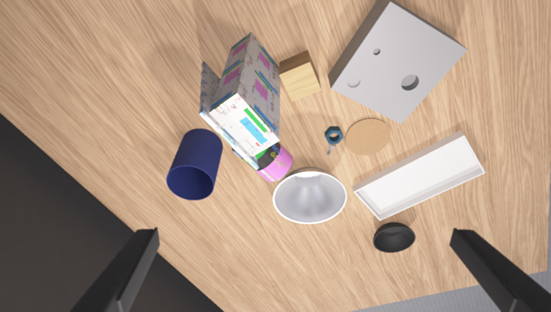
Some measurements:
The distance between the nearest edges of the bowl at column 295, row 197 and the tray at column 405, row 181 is 47 millimetres.
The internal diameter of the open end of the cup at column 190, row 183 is 85 millimetres.
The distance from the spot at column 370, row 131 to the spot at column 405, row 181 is 170 millimetres.
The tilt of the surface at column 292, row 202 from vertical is 37°.
